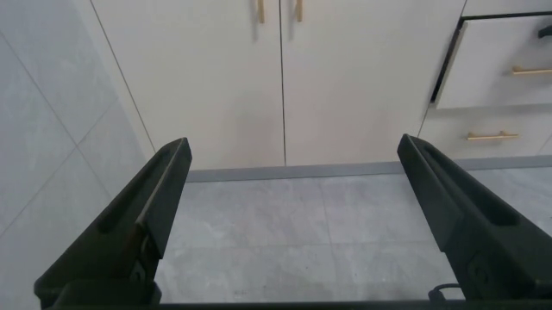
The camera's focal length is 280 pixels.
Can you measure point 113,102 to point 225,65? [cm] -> I'd say 30.8 cm.
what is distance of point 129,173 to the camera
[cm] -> 78.4 cm from the camera.
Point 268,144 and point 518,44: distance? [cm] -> ~68.9 cm
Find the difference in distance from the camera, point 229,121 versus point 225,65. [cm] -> 11.5 cm behind.
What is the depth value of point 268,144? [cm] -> I'd estimate 86.7 cm.
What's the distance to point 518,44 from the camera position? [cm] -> The camera is 67.1 cm from point 518,44.
